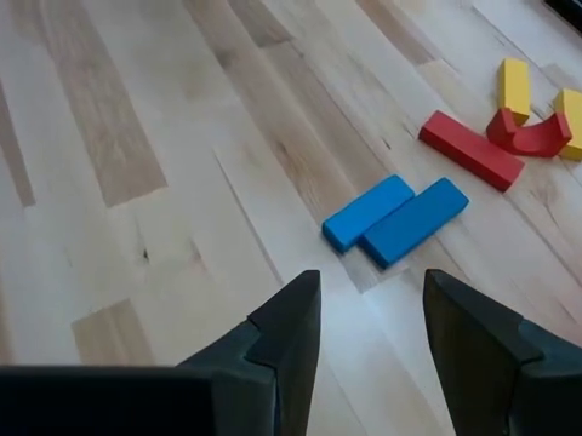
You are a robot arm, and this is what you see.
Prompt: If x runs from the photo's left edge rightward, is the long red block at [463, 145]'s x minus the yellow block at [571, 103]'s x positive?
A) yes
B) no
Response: B) no

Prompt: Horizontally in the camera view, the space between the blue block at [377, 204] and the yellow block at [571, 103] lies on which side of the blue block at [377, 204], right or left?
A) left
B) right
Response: B) right

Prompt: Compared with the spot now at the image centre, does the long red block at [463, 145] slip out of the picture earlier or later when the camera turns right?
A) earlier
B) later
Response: B) later

